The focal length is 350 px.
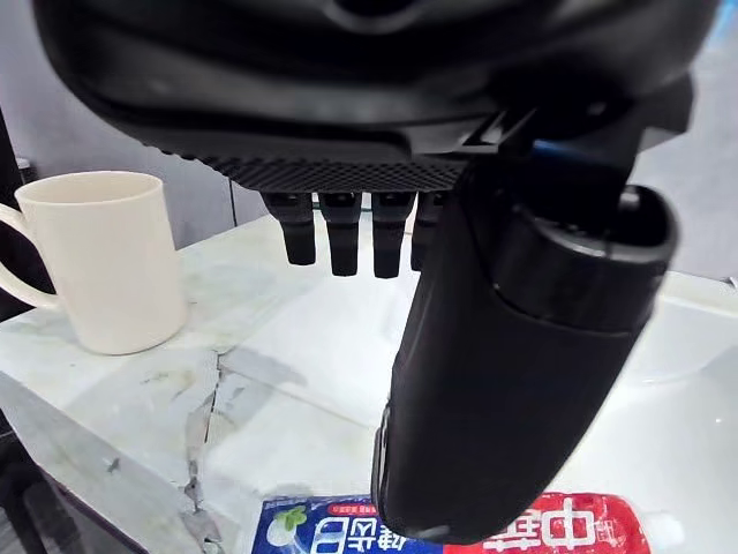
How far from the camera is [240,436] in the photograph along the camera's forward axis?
0.224m

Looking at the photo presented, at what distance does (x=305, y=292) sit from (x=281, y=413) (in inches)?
6.63

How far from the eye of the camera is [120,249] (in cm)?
22.2

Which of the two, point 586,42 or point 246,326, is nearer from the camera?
point 586,42

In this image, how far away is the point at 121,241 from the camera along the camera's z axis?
222 millimetres

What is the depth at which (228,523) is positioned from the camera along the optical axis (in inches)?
7.37

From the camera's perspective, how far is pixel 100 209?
8.20 inches

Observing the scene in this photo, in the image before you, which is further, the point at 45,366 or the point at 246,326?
the point at 246,326

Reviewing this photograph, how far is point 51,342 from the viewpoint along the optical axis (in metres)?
0.264

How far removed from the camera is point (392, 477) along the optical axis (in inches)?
3.58

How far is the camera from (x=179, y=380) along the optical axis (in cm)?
25.5

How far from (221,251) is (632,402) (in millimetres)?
549

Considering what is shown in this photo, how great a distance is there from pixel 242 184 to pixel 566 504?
0.670 feet

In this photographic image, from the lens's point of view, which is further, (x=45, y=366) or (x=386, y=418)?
(x=45, y=366)

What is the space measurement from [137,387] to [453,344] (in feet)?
0.864

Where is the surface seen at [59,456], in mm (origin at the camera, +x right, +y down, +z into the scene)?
(-258, 132, 271)

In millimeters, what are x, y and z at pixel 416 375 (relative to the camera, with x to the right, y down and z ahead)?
(7, 18, 73)

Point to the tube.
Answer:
(462, 525)
